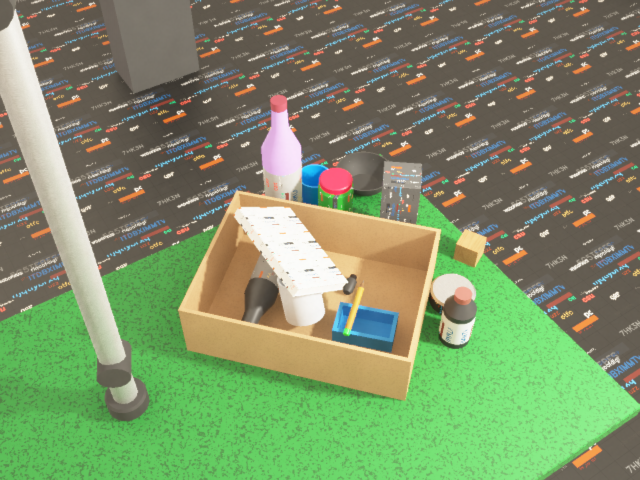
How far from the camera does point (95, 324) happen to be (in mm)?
1105

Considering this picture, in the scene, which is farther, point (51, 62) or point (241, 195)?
point (51, 62)

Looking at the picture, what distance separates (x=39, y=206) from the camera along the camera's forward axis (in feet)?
9.574

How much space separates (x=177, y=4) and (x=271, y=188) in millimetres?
1988

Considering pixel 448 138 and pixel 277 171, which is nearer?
pixel 277 171

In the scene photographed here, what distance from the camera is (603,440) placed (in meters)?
2.264

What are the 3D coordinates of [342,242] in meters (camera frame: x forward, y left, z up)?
(1.508, -0.044, -0.005)

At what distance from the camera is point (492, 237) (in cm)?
280.8

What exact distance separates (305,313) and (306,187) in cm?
30.9

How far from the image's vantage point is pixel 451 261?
1.524 m

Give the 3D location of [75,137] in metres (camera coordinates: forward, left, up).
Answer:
(3.188, 1.018, 0.427)

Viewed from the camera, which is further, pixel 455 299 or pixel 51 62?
pixel 51 62

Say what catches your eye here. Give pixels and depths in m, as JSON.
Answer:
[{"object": "book", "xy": [290, 250], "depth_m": 1.336}, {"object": "bottle", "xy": [281, 156], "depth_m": 1.442}]

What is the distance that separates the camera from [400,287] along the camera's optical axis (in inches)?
58.13

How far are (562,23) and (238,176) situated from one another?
1.866 metres

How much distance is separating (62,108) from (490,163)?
6.025ft

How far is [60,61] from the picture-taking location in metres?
3.550

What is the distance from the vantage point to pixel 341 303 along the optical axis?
1.409 metres
